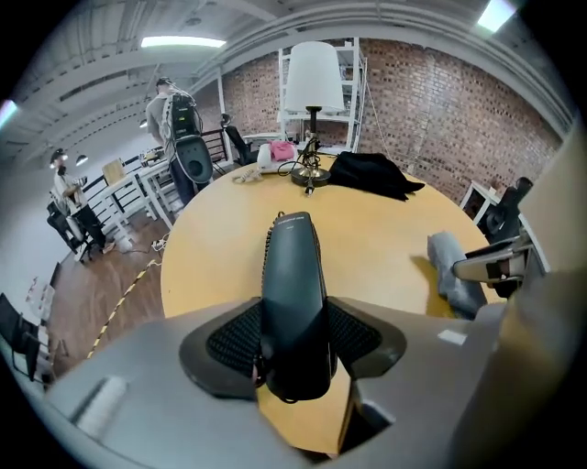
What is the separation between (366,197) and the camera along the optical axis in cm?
35.8

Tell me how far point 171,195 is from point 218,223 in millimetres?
3051

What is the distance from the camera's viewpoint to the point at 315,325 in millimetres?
85

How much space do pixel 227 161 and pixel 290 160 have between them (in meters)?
3.943

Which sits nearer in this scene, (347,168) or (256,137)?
(347,168)

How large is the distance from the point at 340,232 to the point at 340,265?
7.6cm

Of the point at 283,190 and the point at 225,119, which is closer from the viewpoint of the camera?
the point at 283,190

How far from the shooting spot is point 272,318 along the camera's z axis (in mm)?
92

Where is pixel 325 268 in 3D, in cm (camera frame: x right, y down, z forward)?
(4.8, 5.4, 19.3)

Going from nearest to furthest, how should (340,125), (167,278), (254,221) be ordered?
(167,278) → (254,221) → (340,125)

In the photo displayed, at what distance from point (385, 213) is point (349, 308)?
31.1cm

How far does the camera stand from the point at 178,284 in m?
0.171

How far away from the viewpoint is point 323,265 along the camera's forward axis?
199 millimetres

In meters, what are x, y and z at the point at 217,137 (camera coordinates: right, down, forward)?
(-2.038, -2.605, 3.107)

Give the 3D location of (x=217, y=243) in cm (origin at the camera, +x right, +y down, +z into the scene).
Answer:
(-13.7, 2.1, 23.8)

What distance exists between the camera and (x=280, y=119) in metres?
1.719

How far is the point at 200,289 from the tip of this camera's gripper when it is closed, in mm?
153

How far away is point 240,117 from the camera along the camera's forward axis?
2676 millimetres

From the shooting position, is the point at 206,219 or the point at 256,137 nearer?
the point at 206,219

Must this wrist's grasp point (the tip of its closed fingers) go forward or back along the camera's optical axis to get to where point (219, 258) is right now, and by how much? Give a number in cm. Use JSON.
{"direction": "forward", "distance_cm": 10.1}

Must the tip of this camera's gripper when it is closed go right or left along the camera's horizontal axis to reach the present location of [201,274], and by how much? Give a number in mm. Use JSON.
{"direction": "left", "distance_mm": 149}

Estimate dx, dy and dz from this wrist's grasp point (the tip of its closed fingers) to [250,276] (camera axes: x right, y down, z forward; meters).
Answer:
(-0.066, 0.010, 0.078)

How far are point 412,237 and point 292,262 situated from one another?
0.281 metres

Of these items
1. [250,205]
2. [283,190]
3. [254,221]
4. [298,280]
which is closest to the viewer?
[298,280]

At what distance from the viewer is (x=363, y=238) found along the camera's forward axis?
0.780 feet

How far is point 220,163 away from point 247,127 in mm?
1232

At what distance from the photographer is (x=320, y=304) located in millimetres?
93
